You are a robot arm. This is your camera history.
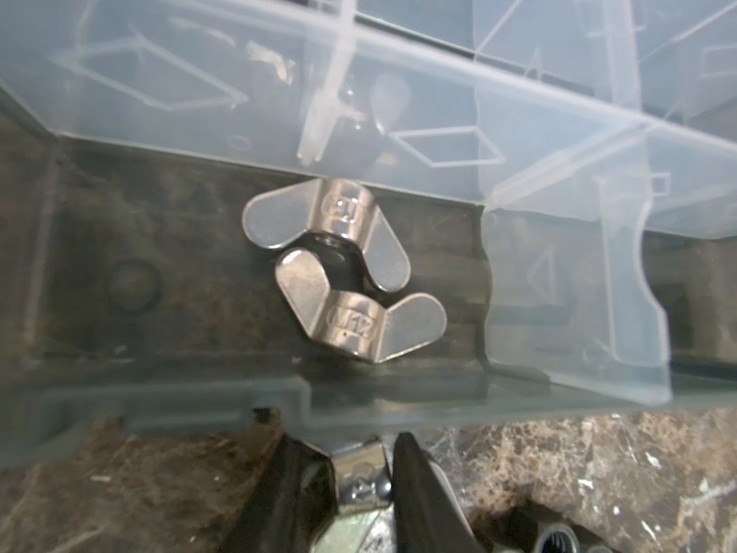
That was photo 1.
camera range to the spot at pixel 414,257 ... 118mm
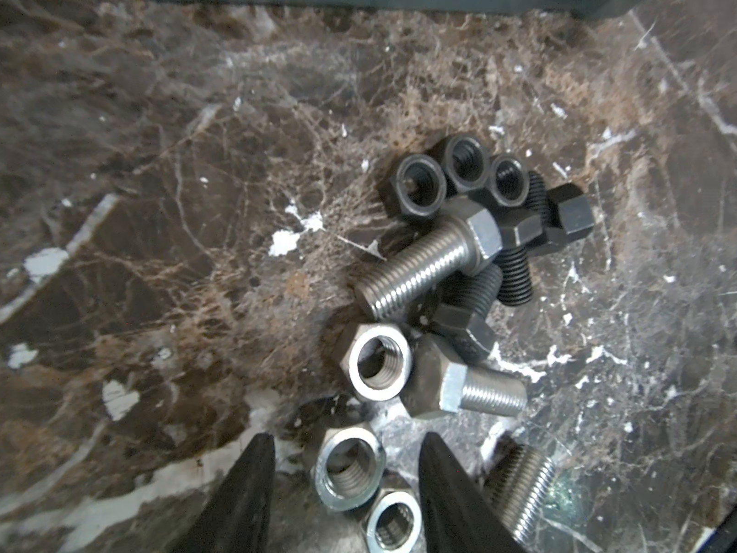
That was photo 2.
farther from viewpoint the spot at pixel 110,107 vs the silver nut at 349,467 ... the silver nut at 349,467
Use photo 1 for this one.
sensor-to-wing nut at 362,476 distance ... 84mm
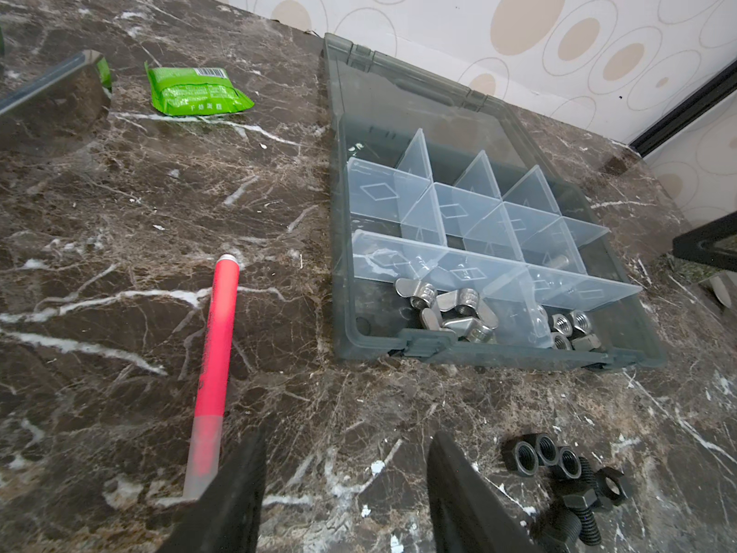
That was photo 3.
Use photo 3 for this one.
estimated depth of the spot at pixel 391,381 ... 231mm
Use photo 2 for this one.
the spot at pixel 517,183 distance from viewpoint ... 131mm
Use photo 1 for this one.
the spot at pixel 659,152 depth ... 89mm
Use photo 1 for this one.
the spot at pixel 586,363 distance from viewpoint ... 85mm
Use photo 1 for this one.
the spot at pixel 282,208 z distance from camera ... 89mm
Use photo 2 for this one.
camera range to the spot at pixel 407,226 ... 122mm
